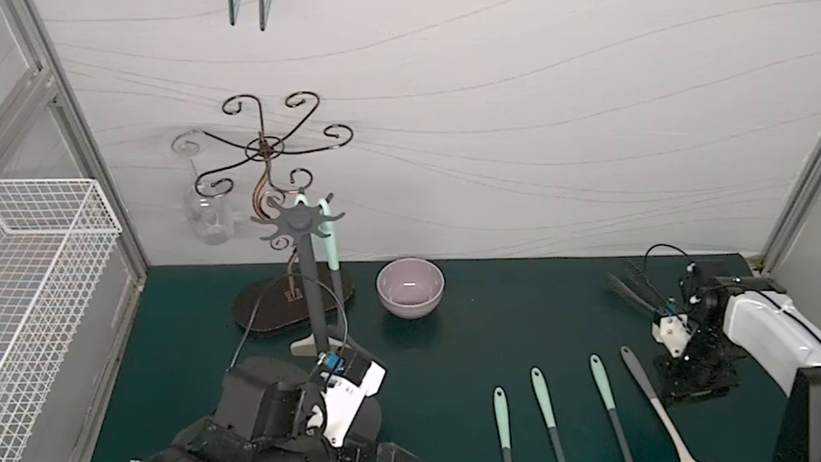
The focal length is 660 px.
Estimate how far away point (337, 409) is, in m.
0.636
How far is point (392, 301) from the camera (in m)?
1.132
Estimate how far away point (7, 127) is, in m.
0.835
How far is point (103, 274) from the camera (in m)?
0.774
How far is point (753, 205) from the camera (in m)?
1.172
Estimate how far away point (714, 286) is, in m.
0.767
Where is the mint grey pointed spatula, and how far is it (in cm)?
(326, 229), 75.7 cm
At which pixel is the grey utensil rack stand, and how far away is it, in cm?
(305, 223), 71.9 cm
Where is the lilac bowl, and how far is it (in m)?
(409, 287), 1.149 m
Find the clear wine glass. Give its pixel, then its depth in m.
(208, 212), 1.013 m
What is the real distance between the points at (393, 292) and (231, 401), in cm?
62.4
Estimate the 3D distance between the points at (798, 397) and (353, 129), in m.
0.660
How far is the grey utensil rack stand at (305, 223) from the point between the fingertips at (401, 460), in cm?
27.6
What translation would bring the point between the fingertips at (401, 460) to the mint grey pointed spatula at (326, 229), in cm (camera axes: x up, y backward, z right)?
25.5, -4.6, -8.7
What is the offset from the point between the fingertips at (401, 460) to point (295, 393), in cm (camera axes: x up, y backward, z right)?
8.8, 15.3, -8.2
